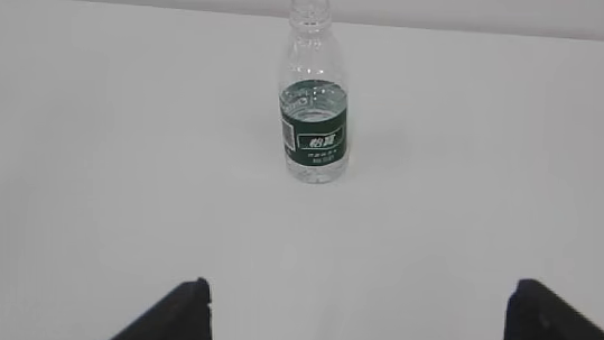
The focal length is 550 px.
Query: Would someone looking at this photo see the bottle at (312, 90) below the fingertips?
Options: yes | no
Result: no
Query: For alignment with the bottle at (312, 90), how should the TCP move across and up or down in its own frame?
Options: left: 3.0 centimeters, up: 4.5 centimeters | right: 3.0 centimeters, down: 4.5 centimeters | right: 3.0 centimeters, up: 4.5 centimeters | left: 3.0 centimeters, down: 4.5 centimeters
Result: left: 3.0 centimeters, down: 4.5 centimeters
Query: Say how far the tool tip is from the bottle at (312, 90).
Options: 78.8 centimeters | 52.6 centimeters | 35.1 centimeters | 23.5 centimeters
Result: 35.1 centimeters
